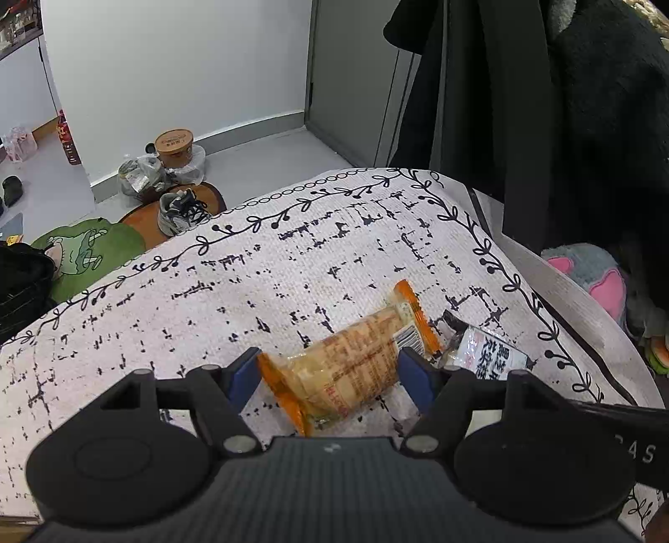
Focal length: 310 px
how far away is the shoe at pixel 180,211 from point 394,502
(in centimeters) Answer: The distance from point 394,502 to the shoe at pixel 180,211 is 82.5 cm.
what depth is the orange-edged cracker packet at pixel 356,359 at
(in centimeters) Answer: The orange-edged cracker packet at pixel 356,359 has a depth from the camera of 14.5 cm.
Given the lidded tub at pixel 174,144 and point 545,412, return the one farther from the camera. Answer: Of the lidded tub at pixel 174,144 and point 545,412, the more distant from the viewpoint is the lidded tub at pixel 174,144.
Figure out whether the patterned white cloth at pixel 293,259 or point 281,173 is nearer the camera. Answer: From the camera's viewpoint, the closer of point 281,173 and the patterned white cloth at pixel 293,259 is the patterned white cloth at pixel 293,259.
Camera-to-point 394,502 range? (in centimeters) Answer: From the lens, point 394,502 is about 4.4 cm away.
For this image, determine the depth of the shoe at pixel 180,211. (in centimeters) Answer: From the viewpoint of this photo, the shoe at pixel 180,211 is 73.0 cm away.
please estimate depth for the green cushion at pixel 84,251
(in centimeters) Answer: The green cushion at pixel 84,251 lies at roughly 76.0 cm from the camera.
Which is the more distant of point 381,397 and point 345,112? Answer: As for point 381,397 and point 345,112, the farther away is point 345,112.
